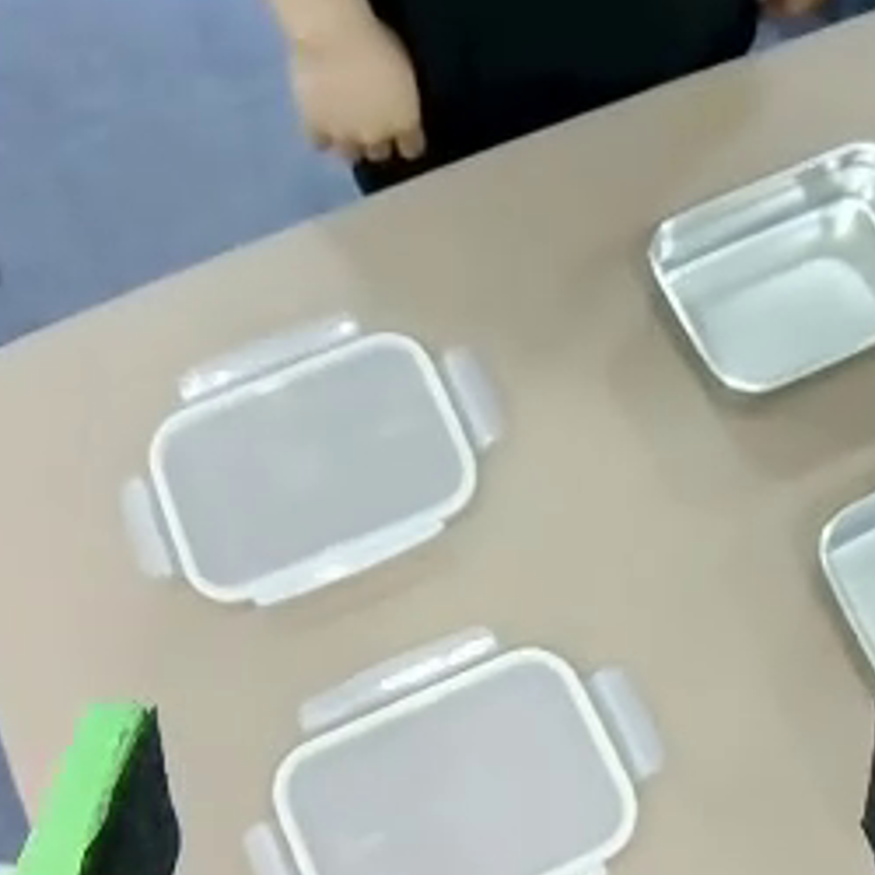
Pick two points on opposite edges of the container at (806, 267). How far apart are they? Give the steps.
Physical size: about 12.4 cm
Edges: (769, 180), (849, 355)
Size in pixels = sqrt((849 - 769)^2 + (355 - 180)^2) = 192 px
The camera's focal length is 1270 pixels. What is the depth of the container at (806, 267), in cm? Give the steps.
Depth = focal length * physical size / size in pixels = 1270 * 12.4 / 192 = 82.0 cm
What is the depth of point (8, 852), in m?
1.509
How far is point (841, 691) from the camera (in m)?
0.713
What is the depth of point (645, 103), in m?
0.871
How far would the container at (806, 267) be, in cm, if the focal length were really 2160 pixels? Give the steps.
Depth = focal length * physical size / size in pixels = 2160 * 12.4 / 192 = 139.5 cm
